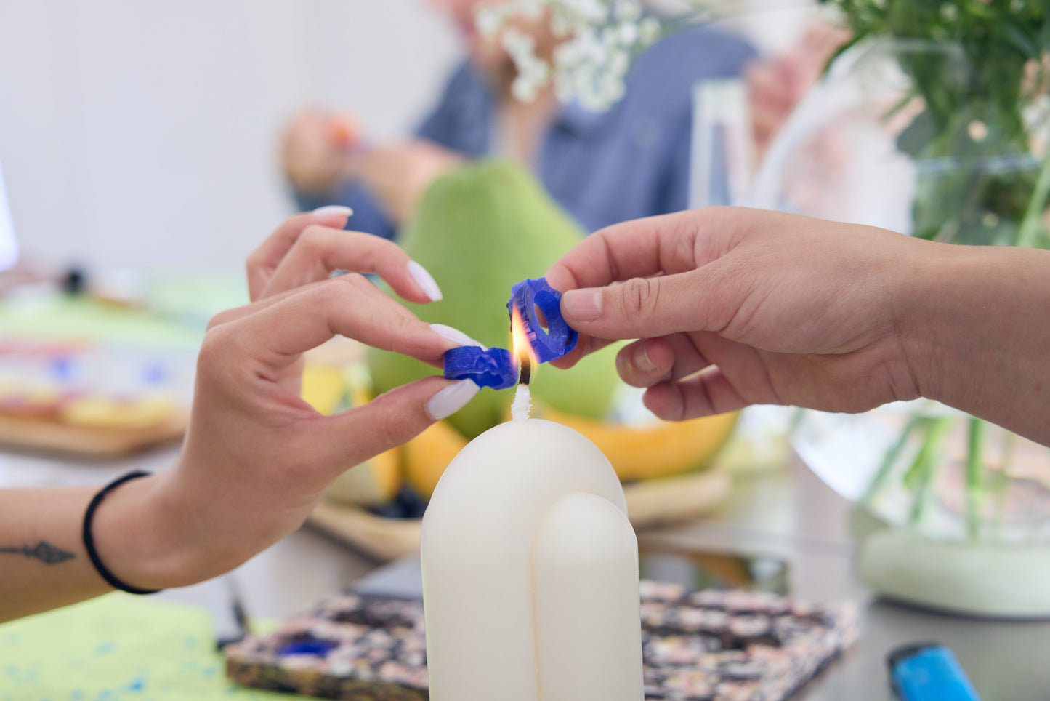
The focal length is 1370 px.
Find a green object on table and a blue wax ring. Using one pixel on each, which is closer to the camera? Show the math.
Green object on table: at (480, 278), depth ~ 82.3 cm
Blue wax ring: at (550, 311), depth ~ 55.7 cm
Comparison: 55.7 < 82.3
Closer to the camera: blue wax ring
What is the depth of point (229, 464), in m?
0.57
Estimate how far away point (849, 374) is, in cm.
57.9
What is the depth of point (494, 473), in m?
0.51
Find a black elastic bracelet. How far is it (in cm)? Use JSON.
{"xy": [91, 538], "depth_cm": 60.7}
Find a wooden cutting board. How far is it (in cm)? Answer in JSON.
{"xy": [637, 496], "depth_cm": 82.5}
